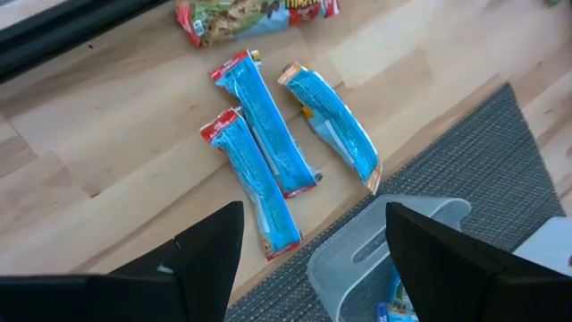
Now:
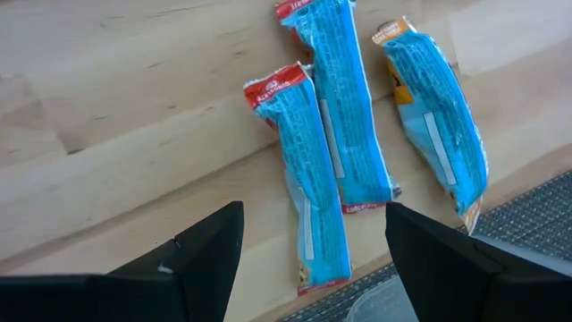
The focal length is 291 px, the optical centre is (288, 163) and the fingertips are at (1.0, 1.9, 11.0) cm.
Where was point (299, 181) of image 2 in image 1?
[247, 182]
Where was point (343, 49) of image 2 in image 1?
[258, 94]
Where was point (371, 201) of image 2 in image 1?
[303, 186]
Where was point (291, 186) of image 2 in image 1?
[245, 186]
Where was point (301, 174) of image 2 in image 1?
[248, 178]
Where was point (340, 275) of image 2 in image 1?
[292, 240]
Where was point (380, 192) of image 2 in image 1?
[305, 179]
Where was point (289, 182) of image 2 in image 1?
[242, 184]
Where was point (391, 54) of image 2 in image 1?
[291, 88]
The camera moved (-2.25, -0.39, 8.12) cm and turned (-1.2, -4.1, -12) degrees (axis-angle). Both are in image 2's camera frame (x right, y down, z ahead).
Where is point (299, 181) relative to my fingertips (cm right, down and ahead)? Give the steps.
Same point in image 1: (247, 182)
Lens distortion: small
With the camera's turn undone = (247, 182) rotated by (1.2, 4.1, 12) degrees = (266, 169)
Disparity in x = 266 - 299 = -33 px
Pixels from centre = 266 - 288 = -22 px
Depth = (focal length * move right - pixels from centre * move ahead) / disparity = (291 * (-2.25) - (-22) * 8.12) / (-33) = (-654.75 - (-178.64)) / (-33) = -476.11 / (-33) = 14.4 cm
Right of the camera = (x - centre x) * depth / focal length = (299 - 288) * 14.4 / 291 = 0.5 cm
Down from the camera = (y - centre y) * depth / focal length = (181 - 163) * 14.4 / 291 = 0.9 cm
From the fingertips = (right, down, depth) - fingertips = (0.5, 0.9, 14.4) - (1.0, 1.9, 11.0) = (-0.5, -1.0, 3.4) cm
Is that point where the fingertips would close? no
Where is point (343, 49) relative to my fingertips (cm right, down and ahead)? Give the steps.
Same point in image 1: (258, 94)
Lens distortion: small
With the camera's turn undone = (258, 94) rotated by (1.2, 4.1, 12) degrees = (294, 85)
Disparity in x = 294 - 343 = -49 px
Pixels from centre = 294 - 288 = 6 px
Depth = (focal length * move right - pixels from centre * move ahead) / disparity = (291 * (-2.25) - 6 * 8.12) / (-49) = (-654.75 - 48.72) / (-49) = -703.47 / (-49) = 14.4 cm
Right of the camera = (x - centre x) * depth / focal length = (343 - 288) * 14.4 / 291 = 2.7 cm
Down from the camera = (y - centre y) * depth / focal length = (49 - 163) * 14.4 / 291 = -5.6 cm
From the fingertips = (right, down, depth) - fingertips = (2.7, -5.6, 14.4) - (1.0, 1.9, 11.0) = (1.7, -7.5, 3.4) cm
Is that point where the fingertips would close? no
